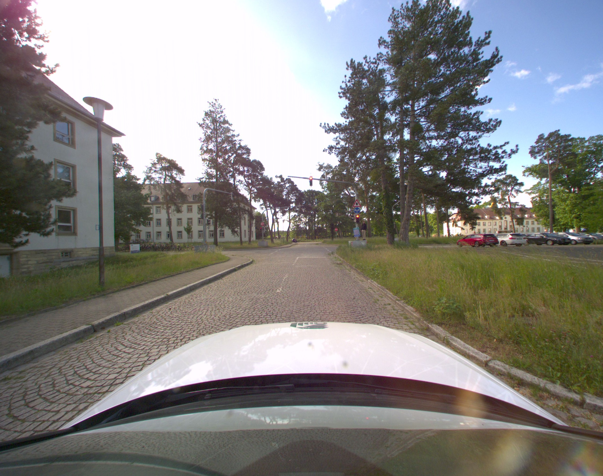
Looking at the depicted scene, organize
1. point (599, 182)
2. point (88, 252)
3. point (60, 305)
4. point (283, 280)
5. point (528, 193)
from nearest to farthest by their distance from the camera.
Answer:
point (60, 305), point (283, 280), point (88, 252), point (599, 182), point (528, 193)

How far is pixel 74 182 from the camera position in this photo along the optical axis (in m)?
18.2

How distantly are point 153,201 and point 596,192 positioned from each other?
80994mm

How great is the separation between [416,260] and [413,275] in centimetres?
104

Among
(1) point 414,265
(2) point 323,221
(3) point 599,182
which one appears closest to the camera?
(1) point 414,265

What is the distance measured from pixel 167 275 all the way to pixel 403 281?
28.6ft

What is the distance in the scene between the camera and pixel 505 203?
76.6 meters

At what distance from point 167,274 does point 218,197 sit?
2814cm

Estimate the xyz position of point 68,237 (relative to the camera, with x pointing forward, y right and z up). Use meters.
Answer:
(17.67, -18.60, -0.05)

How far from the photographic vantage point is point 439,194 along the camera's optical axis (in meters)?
22.8

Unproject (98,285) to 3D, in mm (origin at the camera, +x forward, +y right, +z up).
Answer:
(6310, -5811, -1354)

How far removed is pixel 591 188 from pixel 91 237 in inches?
1825

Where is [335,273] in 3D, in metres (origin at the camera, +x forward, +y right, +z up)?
(9.61, 1.25, -1.55)

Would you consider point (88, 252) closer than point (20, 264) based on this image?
No

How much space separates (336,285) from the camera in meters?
7.25

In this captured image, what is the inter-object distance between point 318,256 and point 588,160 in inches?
3205

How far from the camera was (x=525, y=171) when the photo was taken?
219 feet

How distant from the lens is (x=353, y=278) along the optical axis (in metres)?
9.09

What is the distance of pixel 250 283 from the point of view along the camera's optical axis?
25.6ft

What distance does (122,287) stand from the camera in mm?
6839

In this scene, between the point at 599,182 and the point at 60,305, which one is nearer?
the point at 60,305

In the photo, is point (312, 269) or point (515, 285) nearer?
point (515, 285)

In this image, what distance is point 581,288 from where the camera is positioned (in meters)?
4.30
